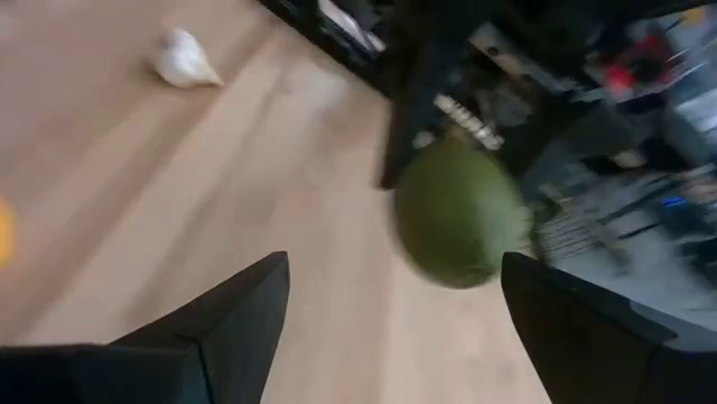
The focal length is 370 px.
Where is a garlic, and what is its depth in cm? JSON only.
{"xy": [183, 67], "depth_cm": 32.2}
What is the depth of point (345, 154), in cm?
45.0
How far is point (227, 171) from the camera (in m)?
0.326
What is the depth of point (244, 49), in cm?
43.4
